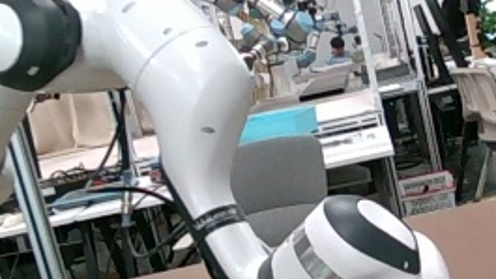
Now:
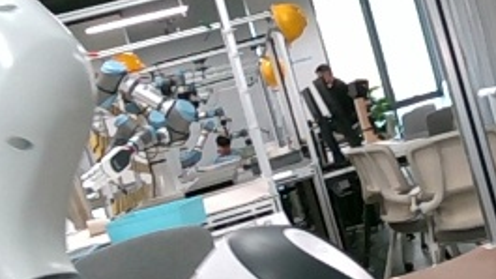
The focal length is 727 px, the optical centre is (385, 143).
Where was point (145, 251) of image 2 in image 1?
[265, 152]
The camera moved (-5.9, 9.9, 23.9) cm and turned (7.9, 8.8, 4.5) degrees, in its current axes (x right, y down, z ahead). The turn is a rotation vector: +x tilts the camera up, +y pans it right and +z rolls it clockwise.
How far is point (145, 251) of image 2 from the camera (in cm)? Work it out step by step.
In image 1: (265, 152)
Lens distortion: small
Without the rotation = (265, 152) rotated by (-7.9, -8.8, -4.5) degrees = (149, 270)
Parallax in y = 270 - 251 = 19 px
Pixels from centre = 270 - 143 = 127 px
Depth = (focal length * move down - pixels from centre * move ahead) / parallax = (727 * 9.9 - 127 * 23.9) / 19 = (7197.3 - 3035.3) / 19 = 4162 / 19 = 219.1 cm
